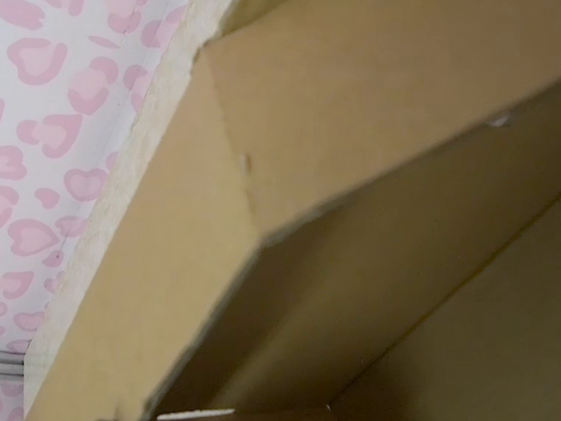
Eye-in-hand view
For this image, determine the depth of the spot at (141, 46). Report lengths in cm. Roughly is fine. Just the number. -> 53
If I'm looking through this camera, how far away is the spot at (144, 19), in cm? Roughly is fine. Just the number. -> 51
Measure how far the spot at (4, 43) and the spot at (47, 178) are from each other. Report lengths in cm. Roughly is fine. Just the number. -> 19
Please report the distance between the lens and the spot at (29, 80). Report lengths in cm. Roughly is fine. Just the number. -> 50
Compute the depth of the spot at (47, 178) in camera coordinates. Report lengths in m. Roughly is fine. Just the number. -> 0.59
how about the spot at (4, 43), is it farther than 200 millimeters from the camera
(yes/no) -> Yes
